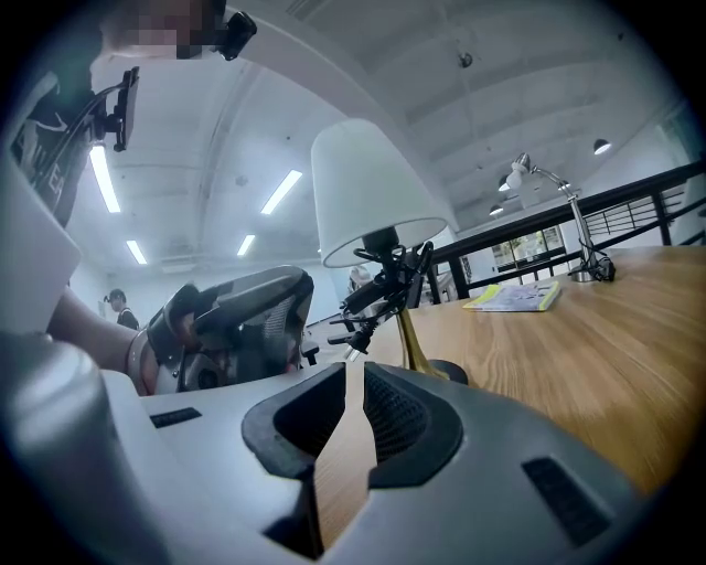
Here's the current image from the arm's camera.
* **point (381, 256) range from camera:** 0.201 meters.
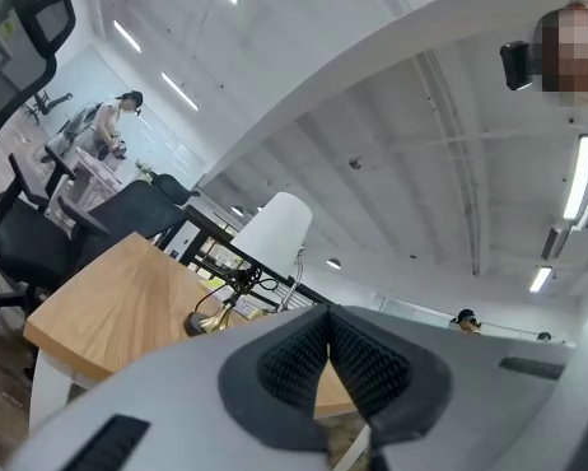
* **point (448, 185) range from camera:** 2.493 meters.
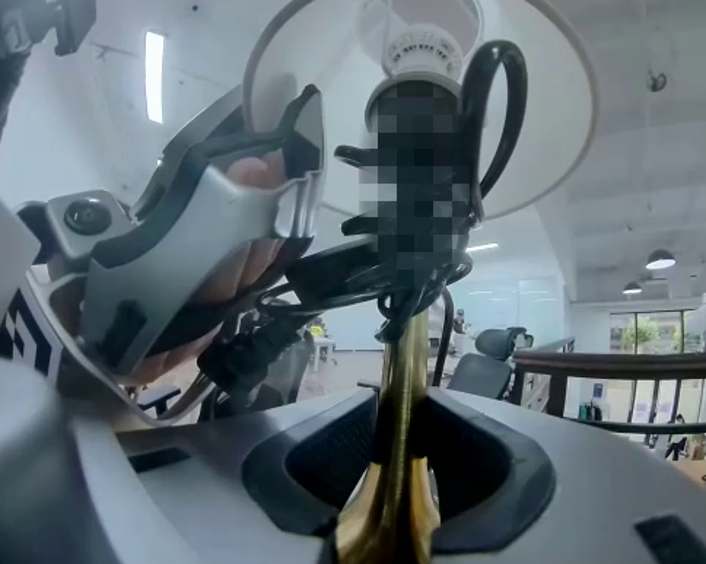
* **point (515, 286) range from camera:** 4.346 meters.
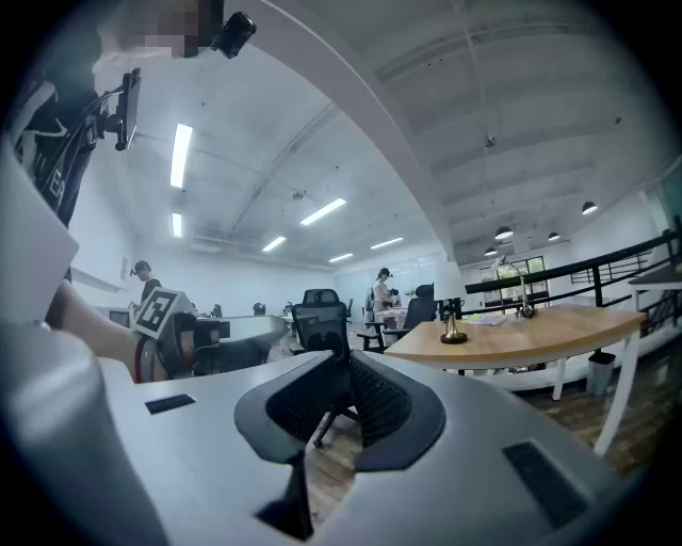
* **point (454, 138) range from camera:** 2.071 meters.
